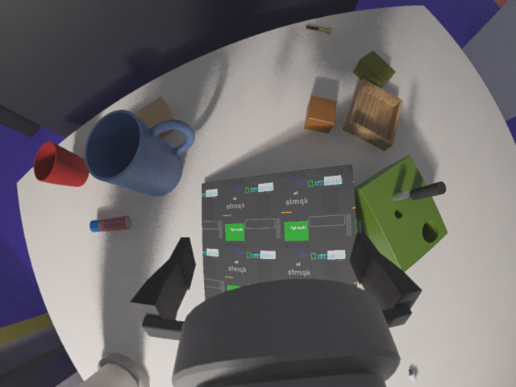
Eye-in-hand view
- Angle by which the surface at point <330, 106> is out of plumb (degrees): 90°
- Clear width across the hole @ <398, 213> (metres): 0.010 m
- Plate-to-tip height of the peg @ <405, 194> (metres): 0.021 m
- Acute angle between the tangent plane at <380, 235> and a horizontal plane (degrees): 89°
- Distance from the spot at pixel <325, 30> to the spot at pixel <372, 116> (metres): 0.168 m
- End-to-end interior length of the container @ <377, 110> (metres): 0.070 m
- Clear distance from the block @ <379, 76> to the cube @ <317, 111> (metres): 0.083 m
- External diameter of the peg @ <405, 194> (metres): 0.008 m
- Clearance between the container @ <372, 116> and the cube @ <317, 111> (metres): 0.019 m
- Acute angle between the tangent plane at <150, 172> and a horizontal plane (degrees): 90°
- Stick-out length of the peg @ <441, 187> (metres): 0.048 m
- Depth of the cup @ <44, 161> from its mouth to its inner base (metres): 0.075 m
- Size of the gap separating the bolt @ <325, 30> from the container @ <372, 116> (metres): 0.109 m
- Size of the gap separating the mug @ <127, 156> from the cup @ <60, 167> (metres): 0.088 m
